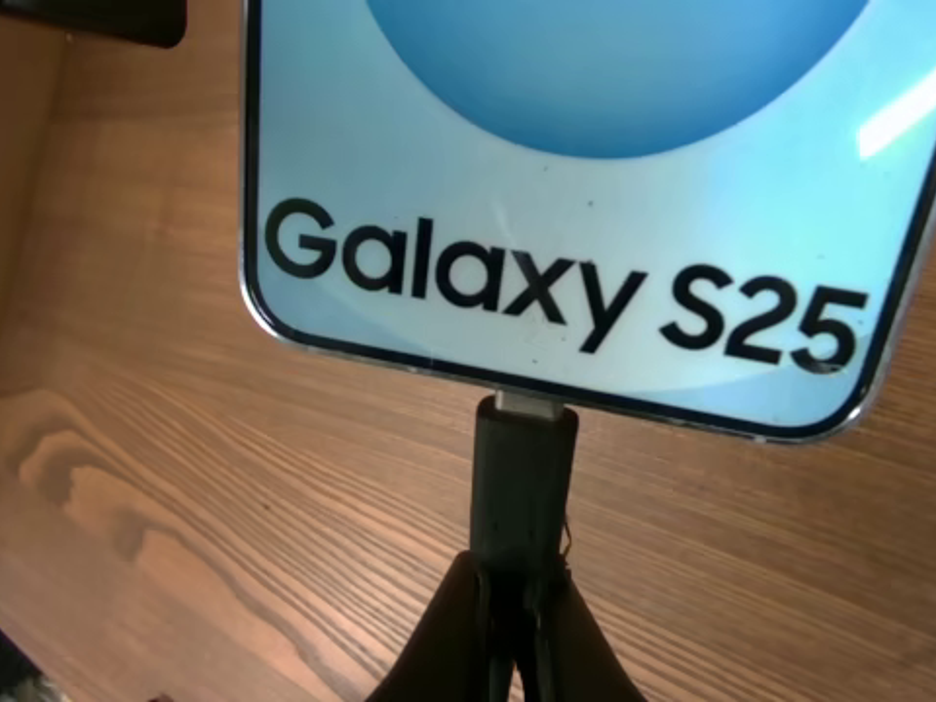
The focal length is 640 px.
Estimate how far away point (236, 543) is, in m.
0.464
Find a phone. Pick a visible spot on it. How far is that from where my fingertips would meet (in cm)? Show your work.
Where the fingertips would meet: pixel (509, 581), depth: about 9.5 cm
Phone: pixel (591, 195), depth: about 6.2 cm
Ahead = object depth - fingertip depth = 6.2 - 9.5 = -3.3 cm
Right of the fingertips: about 0.8 cm
Down from the fingertips: about -5.0 cm
Distance = sqrt(ahead^2 + right^2 + down^2) = sqrt((-3.3)^2 + 0.8^2 + (-5.0)^2) = 6.0 cm
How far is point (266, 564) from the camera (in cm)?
44.7
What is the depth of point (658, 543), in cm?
31.7
